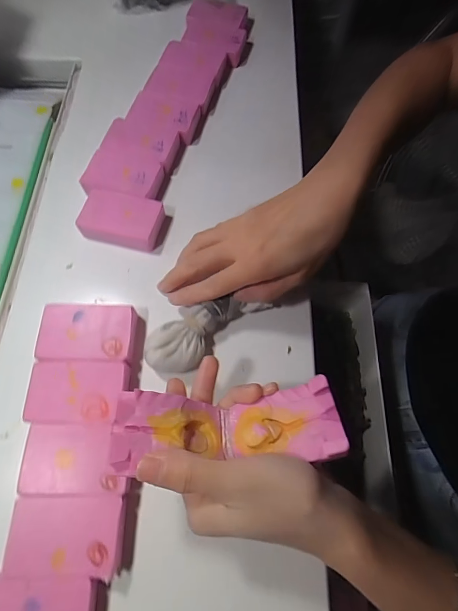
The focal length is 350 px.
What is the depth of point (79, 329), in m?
0.27
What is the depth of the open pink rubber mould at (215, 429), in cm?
20.4
